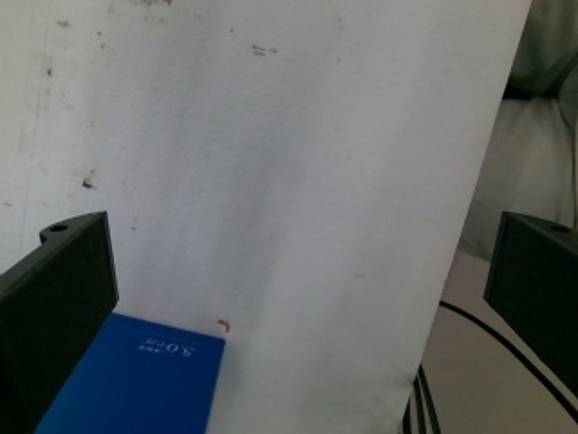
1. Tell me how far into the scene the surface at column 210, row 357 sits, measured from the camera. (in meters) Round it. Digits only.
0.25
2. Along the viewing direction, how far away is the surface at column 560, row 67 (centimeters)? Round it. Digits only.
42
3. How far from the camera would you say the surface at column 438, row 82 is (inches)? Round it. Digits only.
10
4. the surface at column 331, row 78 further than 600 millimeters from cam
no
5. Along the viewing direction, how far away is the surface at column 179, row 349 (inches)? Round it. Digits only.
10
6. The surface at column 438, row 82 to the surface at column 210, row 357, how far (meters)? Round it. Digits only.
0.23
